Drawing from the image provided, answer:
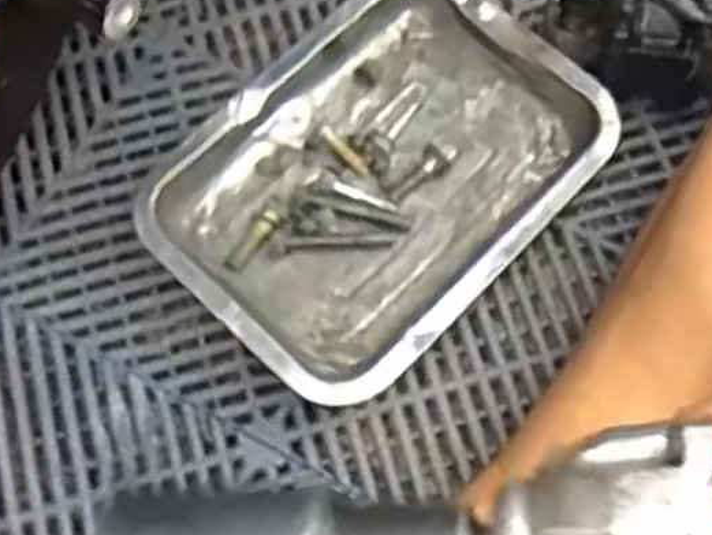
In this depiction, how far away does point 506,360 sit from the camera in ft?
1.86

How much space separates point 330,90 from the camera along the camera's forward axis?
62.8 centimetres

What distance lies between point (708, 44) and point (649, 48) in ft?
0.11

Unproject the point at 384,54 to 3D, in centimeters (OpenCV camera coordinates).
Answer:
(1.9, -13.8, 64.2)

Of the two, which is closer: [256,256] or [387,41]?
[256,256]

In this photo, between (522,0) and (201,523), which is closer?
(201,523)

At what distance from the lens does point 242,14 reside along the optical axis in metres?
0.67

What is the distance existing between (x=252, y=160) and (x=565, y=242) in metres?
0.20

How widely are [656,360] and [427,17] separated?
28.2 cm

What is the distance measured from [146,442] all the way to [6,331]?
0.11 metres

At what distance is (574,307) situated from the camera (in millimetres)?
580

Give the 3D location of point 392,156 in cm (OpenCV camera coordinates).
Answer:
(2.3, -6.8, 61.4)

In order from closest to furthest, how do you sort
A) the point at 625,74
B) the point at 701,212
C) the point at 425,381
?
1. the point at 701,212
2. the point at 425,381
3. the point at 625,74

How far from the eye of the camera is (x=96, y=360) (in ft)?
1.92

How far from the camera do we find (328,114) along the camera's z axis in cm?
62.3

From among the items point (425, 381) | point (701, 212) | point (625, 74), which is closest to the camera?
point (701, 212)

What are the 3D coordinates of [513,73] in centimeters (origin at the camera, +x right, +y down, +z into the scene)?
(9.9, -12.3, 62.4)

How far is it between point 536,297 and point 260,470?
0.19m

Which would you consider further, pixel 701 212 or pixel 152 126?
pixel 152 126

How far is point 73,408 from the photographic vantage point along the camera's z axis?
1.893 ft

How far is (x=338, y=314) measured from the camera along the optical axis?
0.58 metres

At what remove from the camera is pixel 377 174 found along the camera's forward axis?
0.61 m

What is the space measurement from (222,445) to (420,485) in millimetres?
113
